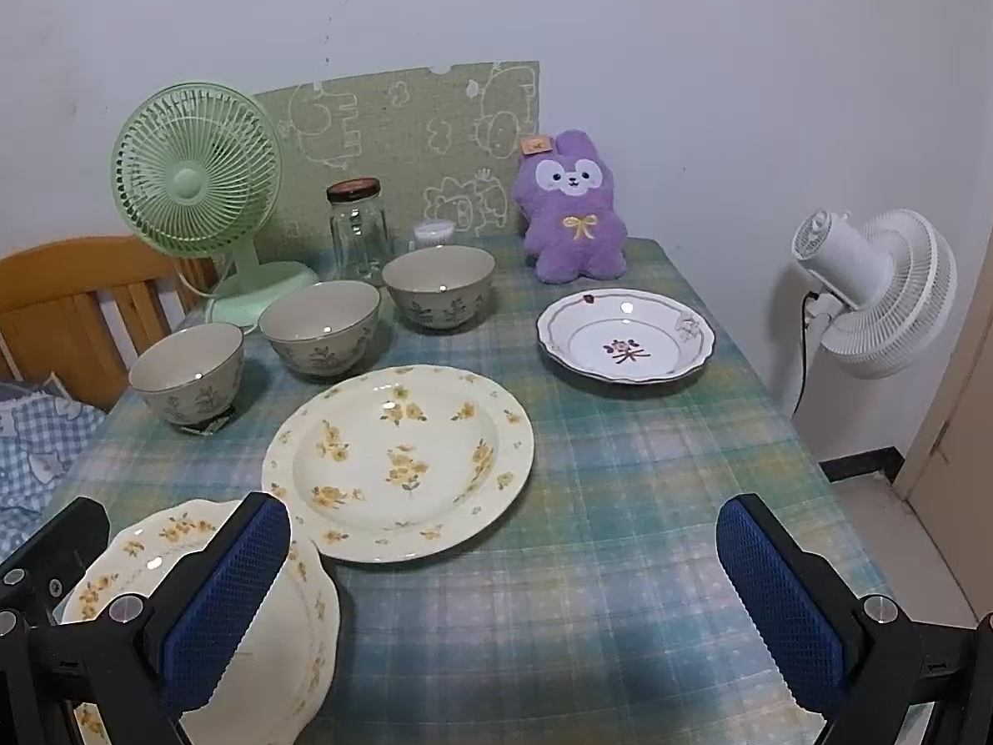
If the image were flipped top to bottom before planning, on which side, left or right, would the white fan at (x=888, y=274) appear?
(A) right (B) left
(A) right

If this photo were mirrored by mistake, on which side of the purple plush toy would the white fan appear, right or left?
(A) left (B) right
(A) left

